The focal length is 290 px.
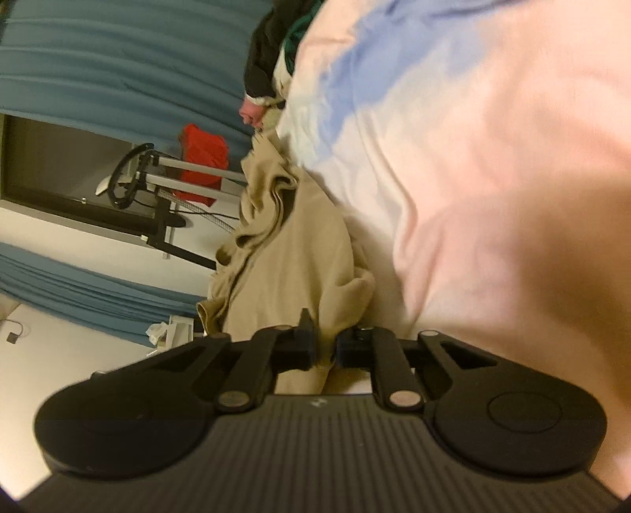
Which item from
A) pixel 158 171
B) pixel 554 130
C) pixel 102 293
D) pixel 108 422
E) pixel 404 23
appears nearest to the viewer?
pixel 108 422

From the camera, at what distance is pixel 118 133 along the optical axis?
1.056m

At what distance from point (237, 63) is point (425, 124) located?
1.322 meters

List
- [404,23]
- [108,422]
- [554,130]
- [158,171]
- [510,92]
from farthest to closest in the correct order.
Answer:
[158,171] > [404,23] > [510,92] > [554,130] > [108,422]

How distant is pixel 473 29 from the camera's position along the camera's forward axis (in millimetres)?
126

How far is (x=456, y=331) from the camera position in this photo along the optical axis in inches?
4.38

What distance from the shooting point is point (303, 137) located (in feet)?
1.090

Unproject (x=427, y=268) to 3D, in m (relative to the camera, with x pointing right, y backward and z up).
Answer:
(0.052, -0.137, -0.011)

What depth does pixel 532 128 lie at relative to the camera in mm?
92

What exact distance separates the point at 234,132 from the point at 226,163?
0.308m

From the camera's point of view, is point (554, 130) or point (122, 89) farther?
point (122, 89)

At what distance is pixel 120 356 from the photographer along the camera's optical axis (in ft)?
4.895

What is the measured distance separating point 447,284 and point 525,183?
0.057 metres

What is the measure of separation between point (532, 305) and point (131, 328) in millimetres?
2085

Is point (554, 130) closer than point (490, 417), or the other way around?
point (490, 417)

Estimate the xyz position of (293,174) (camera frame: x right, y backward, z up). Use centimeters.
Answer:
(-2.8, -29.2, 7.3)

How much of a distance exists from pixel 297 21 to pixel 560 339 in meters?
1.074

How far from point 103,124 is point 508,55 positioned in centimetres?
152.0

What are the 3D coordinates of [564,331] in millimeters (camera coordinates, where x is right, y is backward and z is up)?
(82, -70, -29)

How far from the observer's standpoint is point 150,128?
3.755 ft

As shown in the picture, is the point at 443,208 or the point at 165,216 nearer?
the point at 443,208

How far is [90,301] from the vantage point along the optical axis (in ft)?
4.758

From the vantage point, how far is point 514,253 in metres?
0.095
